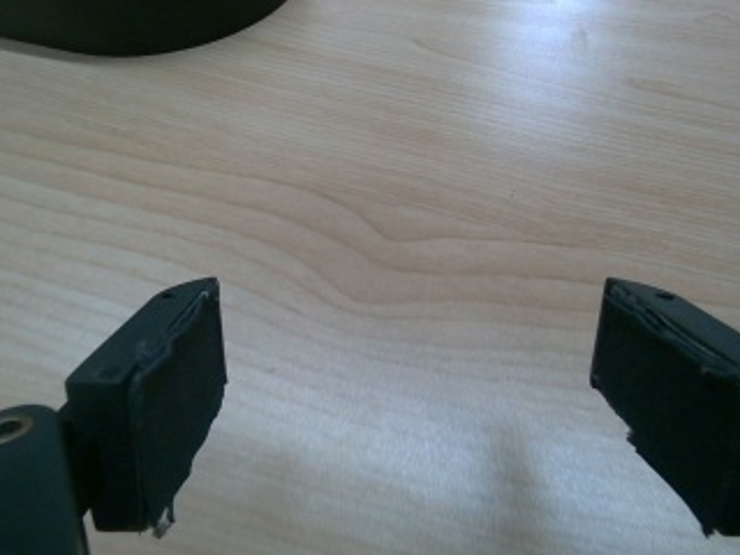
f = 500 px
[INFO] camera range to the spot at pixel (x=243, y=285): 15.6 cm.
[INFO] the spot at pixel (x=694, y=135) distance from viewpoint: 19.1 cm.
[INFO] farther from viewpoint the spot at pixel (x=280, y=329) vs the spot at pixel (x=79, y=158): The spot at pixel (x=79, y=158).
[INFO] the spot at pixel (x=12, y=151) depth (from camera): 18.9 cm.
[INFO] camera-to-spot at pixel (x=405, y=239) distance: 16.5 cm.
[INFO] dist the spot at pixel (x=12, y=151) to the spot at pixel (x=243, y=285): 11.4 cm.
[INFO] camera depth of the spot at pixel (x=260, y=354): 14.3 cm.
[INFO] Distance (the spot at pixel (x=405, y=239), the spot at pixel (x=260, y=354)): 5.9 cm.
